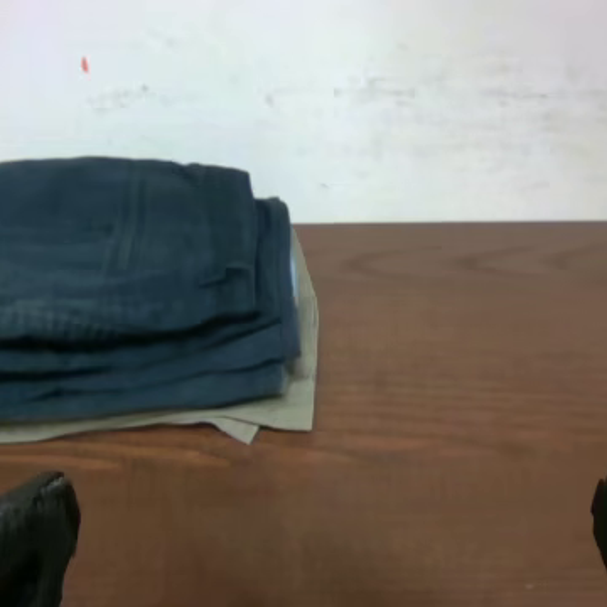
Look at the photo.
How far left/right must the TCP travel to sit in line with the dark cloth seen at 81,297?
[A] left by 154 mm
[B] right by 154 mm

A

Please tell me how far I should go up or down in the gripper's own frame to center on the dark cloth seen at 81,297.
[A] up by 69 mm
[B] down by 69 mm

B

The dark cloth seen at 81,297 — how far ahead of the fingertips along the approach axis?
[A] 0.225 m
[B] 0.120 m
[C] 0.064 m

A

